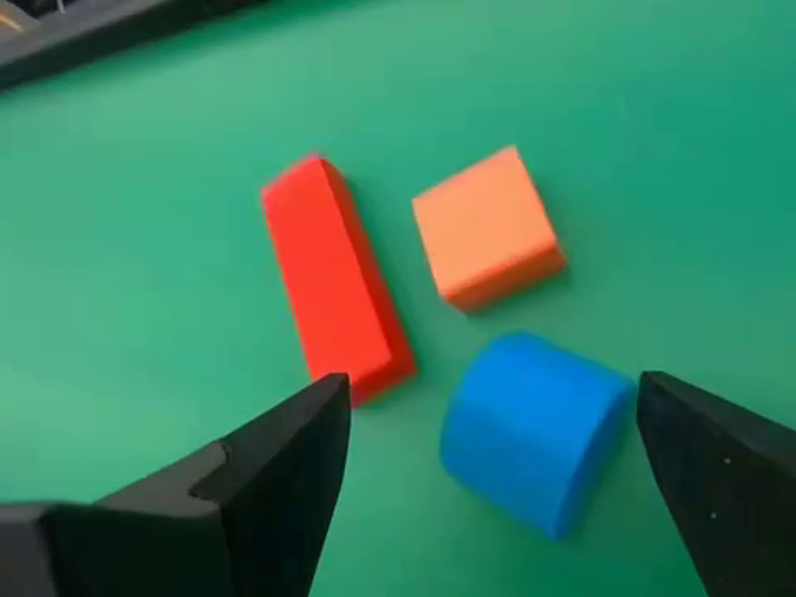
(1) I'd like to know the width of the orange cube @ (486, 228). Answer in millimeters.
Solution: 33
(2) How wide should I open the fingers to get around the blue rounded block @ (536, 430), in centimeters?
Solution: 3.5
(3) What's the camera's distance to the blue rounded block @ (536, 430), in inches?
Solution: 4.5
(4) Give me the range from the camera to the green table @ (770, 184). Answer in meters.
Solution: 0.128
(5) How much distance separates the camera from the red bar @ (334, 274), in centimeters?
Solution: 15.8
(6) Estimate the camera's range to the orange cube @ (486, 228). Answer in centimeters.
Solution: 14.1
